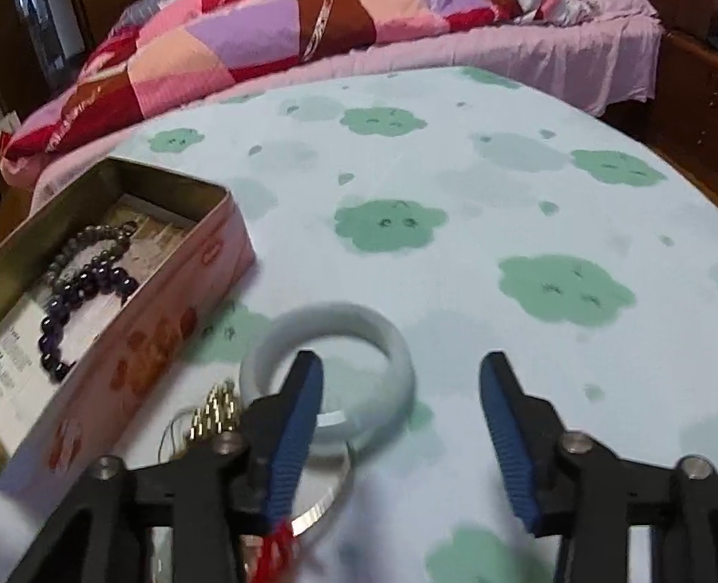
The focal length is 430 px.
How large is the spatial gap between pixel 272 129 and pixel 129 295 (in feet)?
0.611

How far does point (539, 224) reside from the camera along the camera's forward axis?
0.223 meters

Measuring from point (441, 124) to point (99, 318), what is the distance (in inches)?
10.85

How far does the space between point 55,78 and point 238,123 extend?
14.364 ft

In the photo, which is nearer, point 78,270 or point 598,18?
point 78,270

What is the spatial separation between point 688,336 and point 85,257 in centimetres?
37.2

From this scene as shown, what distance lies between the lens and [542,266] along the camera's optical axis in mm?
205

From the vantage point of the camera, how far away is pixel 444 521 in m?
0.137

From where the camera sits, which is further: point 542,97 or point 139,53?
point 139,53

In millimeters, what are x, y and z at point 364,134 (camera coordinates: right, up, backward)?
(3, 118, -306)

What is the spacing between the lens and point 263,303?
22.0 centimetres

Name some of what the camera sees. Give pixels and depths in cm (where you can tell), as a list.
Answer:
- round table (545, 198): 23.6 cm
- tin (158, 295): 18.2 cm
- pale jade bangle (379, 336)

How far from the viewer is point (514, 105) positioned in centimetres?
30.6

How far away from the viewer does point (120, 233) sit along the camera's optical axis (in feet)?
0.858

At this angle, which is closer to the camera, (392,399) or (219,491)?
(219,491)

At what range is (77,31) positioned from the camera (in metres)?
3.245

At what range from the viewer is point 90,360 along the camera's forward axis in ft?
0.501

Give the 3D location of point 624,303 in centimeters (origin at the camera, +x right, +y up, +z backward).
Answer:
(13.0, -0.8, -18.0)
